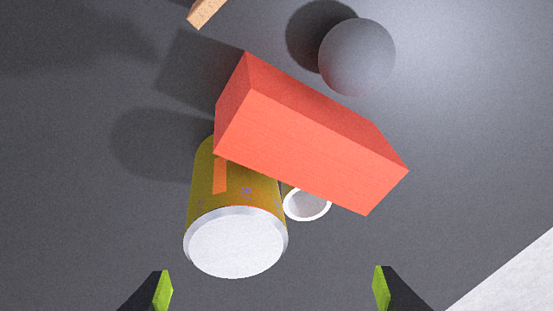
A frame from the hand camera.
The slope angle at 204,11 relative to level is 0°.
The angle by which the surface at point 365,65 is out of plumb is 79°.
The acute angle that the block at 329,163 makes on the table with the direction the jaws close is 33°.
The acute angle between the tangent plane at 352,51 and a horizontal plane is 38°.
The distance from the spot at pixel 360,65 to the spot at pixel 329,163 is 7 cm.
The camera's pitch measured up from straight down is 35°.
